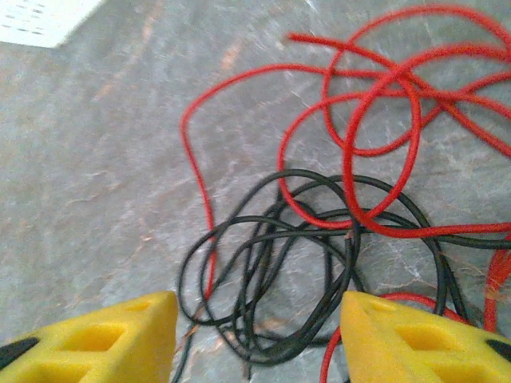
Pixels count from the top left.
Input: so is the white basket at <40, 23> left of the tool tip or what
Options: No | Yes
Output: Yes
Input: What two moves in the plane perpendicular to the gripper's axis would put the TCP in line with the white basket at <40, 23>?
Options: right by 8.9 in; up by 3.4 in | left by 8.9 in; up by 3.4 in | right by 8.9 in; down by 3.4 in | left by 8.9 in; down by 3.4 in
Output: left by 8.9 in; up by 3.4 in
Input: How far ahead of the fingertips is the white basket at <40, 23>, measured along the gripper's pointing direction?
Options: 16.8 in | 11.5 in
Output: 11.5 in
